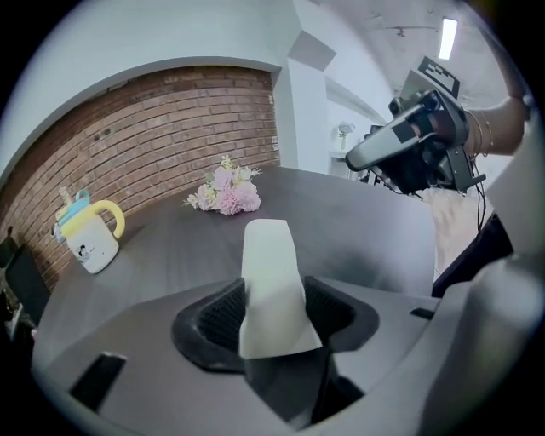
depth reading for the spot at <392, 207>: 23 cm.
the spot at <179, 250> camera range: 20 cm.
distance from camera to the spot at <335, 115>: 118 cm.
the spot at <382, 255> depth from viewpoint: 14 cm.
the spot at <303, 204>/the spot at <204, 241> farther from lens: The spot at <303, 204>.
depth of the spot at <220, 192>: 25 cm.
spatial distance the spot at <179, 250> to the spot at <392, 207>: 45 cm.
